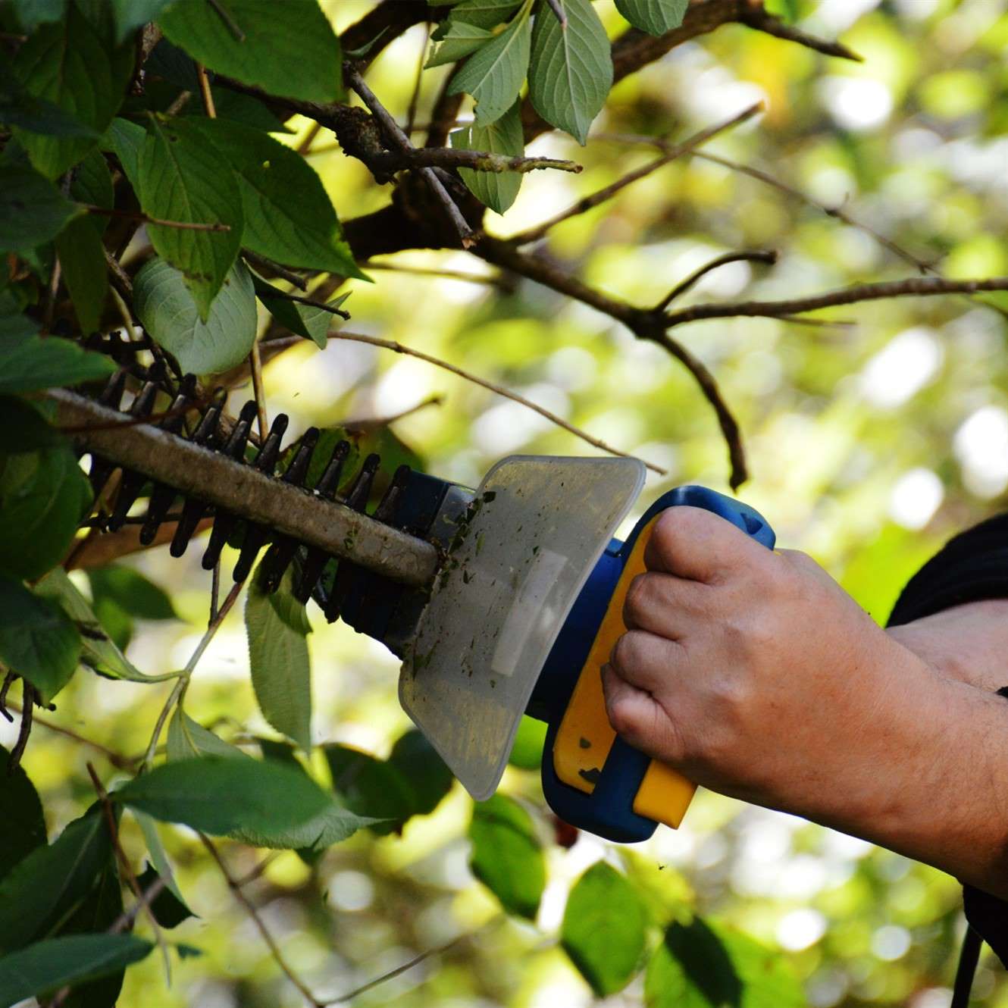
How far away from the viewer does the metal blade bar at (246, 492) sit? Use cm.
65.3 cm, roughly.

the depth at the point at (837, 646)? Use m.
Around 0.686 m.

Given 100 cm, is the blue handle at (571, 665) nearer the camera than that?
Yes

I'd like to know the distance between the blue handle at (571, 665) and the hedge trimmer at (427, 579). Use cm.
7.4 cm or so.

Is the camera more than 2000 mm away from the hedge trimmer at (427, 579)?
No

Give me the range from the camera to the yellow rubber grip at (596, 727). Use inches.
Somewhere near 28.0 in.

